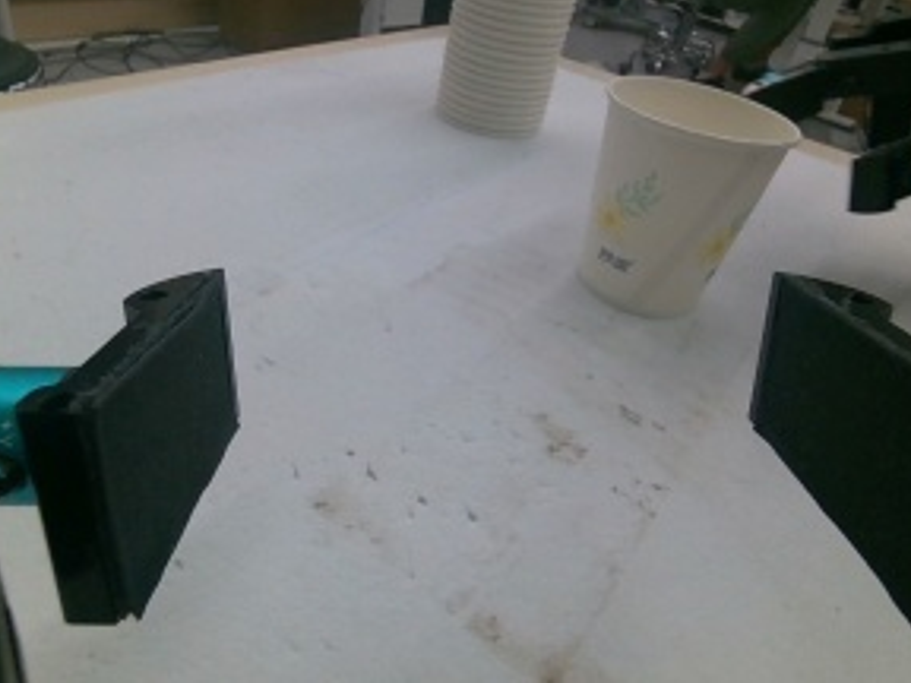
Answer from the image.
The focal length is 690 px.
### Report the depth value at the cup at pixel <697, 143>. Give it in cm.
About 23.5cm.

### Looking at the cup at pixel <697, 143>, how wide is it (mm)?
About 57mm.

